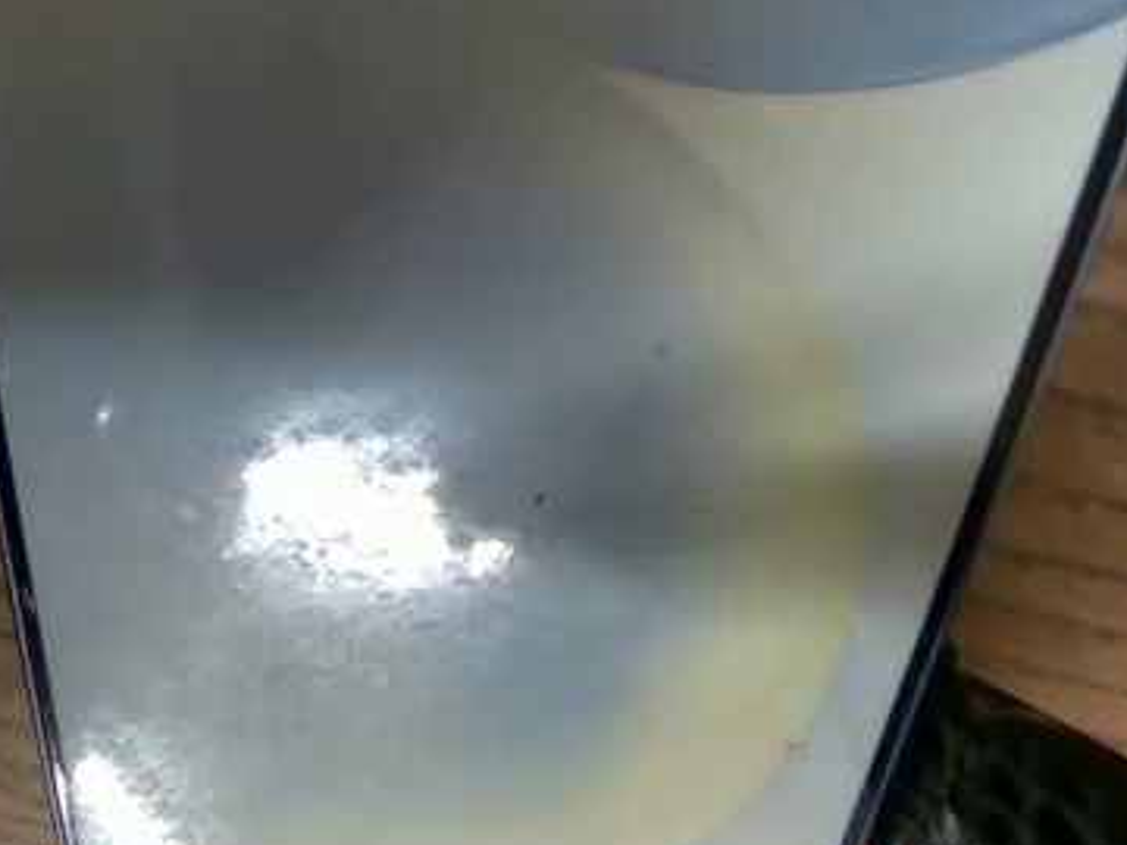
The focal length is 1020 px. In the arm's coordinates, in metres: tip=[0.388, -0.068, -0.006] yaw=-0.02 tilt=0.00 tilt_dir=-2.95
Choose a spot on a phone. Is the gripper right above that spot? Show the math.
Phone: pixel (533, 126)
Where the gripper would land: (406, 711)
Gap right in the image ≈ 0.008 m
Gap up in the image ≈ 0.056 m
Image right, in the arm's axes = (cos(yaw), sin(yaw)) = (cos(-0.02), sin(-0.02)) = (1.000, -0.020)
Image up, in the arm's axes = (-sin(yaw), cos(yaw)) = (0.020, 1.000)
Move = gap right · image right + gap up · image up = 0.008 · (1.000, -0.020) + 0.056 · (0.020, 1.000) = (0.009, 0.056) m
Goal = tip + move = (0.388, -0.068) + (0.009, 0.056) = (0.397, -0.012) m
Distance to move = √(0.009² + 0.056²) = 0.057 m
Lined up (within 0.02 m)? 0.057 ≥ 0.02, so no
